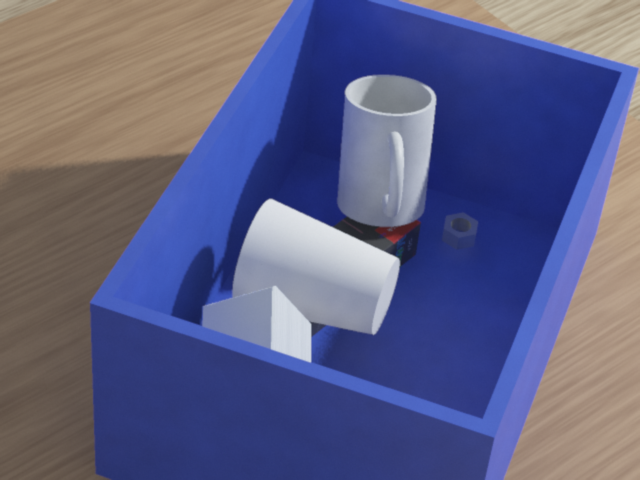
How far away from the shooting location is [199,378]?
1.05 metres

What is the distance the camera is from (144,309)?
1.04 metres

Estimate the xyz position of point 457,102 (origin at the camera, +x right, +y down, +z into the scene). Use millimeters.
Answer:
(107, -107, 1316)

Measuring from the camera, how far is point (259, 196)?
4.313ft

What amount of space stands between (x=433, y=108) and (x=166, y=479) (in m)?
0.34

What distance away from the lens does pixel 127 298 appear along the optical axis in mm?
1074

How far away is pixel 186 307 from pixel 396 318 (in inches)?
6.60

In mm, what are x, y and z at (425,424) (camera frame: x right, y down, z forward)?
(62, 109, 1001)

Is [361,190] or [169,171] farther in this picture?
[169,171]

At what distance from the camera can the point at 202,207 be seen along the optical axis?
1.17m

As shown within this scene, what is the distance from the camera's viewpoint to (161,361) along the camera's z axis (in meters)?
1.05

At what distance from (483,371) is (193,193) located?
264mm

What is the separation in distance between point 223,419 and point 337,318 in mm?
143

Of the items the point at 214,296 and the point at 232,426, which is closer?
the point at 232,426

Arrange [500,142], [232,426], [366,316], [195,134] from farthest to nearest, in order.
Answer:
[195,134] → [500,142] → [366,316] → [232,426]

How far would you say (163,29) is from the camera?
151.6 centimetres

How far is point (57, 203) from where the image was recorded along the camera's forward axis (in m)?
1.35
